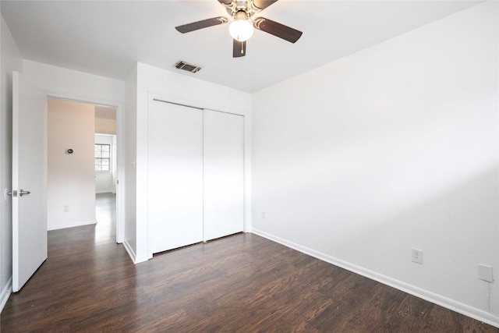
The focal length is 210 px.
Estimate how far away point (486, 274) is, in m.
1.669
